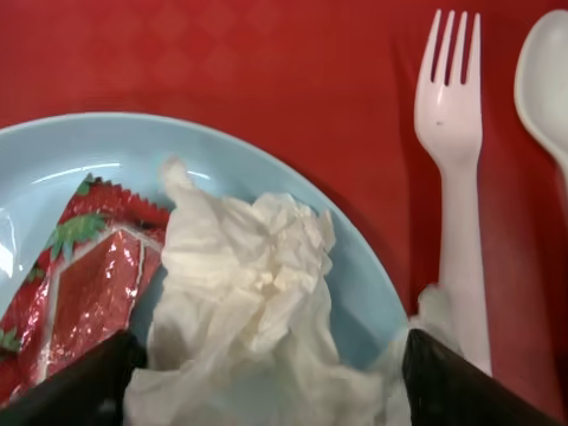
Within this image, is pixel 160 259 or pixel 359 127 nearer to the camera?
pixel 160 259

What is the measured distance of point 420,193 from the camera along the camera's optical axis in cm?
14.6

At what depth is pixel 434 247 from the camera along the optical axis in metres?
0.142

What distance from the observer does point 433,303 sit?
0.131m

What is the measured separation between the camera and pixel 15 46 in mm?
139

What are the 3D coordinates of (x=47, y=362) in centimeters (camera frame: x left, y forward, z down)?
(6.9, 10.9, 4.3)

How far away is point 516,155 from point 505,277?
0.154 ft

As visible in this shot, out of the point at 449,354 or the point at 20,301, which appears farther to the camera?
the point at 20,301

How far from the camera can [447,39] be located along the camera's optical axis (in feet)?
0.484

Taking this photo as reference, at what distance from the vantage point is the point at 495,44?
0.155m

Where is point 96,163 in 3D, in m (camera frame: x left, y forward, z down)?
(0.064, 0.128, -0.017)

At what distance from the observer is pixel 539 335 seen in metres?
0.141

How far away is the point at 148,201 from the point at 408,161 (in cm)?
9.6

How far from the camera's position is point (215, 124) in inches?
5.61

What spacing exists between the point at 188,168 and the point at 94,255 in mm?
40

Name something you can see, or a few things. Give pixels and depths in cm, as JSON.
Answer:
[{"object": "red snack wrapper", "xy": [73, 284], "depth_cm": 11.2}, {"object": "crumpled white tissue", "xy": [239, 297], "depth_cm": 10.2}, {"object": "white fork", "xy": [450, 155], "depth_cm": 14.2}]
